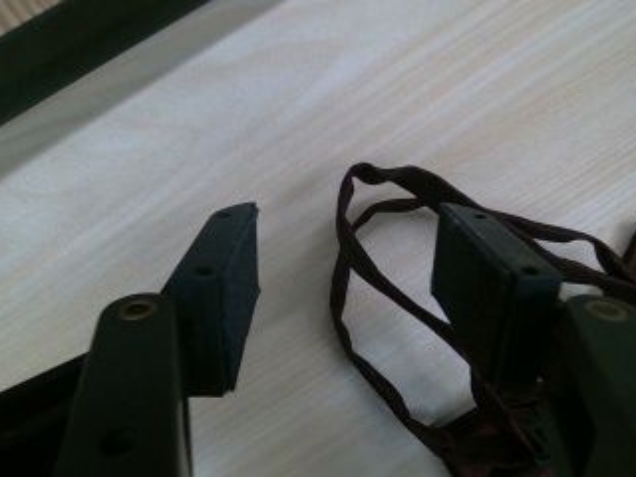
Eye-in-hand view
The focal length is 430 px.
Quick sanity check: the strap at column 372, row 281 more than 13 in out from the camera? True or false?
False
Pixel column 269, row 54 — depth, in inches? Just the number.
5.8
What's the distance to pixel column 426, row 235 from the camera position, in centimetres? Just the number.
14.9
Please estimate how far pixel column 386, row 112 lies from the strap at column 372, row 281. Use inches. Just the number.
2.3
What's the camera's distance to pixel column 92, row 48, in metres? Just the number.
0.130
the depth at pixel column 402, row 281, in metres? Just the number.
0.147
